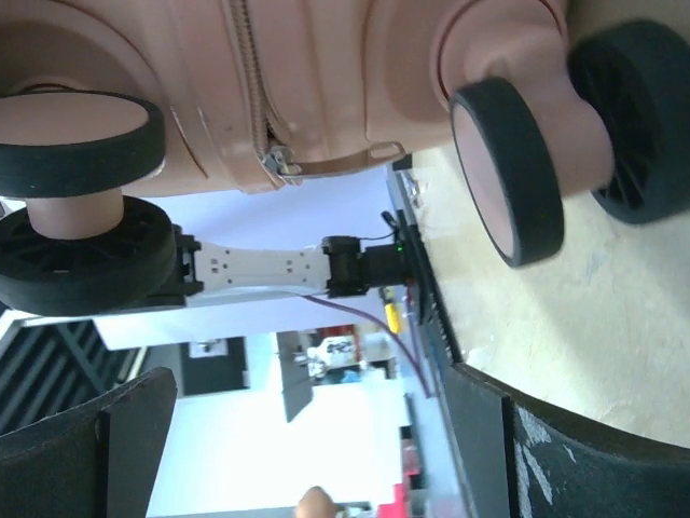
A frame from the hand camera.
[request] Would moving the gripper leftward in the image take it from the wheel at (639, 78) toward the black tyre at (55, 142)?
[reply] yes
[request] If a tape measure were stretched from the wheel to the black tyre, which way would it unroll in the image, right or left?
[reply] left
